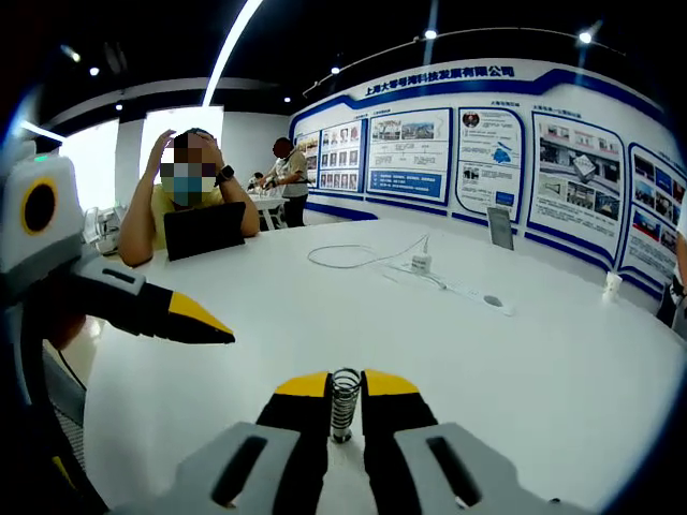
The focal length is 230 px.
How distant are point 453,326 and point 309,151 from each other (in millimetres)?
4216

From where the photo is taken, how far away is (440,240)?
31.23 inches

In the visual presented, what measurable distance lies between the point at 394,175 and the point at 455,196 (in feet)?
2.74

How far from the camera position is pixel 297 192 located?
7.975ft

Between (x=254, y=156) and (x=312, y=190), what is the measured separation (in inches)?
61.05

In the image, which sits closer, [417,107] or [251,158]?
[417,107]

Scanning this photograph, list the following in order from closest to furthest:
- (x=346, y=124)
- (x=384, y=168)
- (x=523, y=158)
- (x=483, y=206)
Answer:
1. (x=523, y=158)
2. (x=483, y=206)
3. (x=384, y=168)
4. (x=346, y=124)

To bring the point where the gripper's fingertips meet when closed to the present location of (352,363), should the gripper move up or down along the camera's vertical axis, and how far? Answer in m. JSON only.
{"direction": "down", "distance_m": 0.038}

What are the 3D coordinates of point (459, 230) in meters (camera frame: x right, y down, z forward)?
(1.118, -0.349, 2.032)

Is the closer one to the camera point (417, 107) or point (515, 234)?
point (515, 234)

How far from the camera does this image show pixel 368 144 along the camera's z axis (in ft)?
8.85

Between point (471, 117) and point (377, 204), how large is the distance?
162.5 cm

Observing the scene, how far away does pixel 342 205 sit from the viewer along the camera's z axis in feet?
11.07

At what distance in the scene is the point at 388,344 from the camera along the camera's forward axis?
24.6cm

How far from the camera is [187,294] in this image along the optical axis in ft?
1.01

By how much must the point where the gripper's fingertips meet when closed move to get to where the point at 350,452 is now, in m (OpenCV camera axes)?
(-0.002, 0.073, -0.004)

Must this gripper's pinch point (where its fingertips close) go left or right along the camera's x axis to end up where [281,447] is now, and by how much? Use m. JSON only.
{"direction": "left", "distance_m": 0.023}

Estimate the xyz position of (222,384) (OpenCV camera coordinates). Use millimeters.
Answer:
(-116, 111, 164)

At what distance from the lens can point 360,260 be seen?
0.52 m

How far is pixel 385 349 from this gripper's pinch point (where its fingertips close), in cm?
12.5

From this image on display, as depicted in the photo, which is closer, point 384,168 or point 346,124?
point 384,168

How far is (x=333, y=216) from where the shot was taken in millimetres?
3640

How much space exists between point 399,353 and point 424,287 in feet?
0.66

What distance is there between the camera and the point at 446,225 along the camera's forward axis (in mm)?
2153

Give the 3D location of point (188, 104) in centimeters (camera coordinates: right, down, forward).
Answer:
(-303.4, -306.6, 264.2)

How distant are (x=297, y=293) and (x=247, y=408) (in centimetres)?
21.6

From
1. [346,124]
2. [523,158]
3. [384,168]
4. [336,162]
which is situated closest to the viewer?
[523,158]
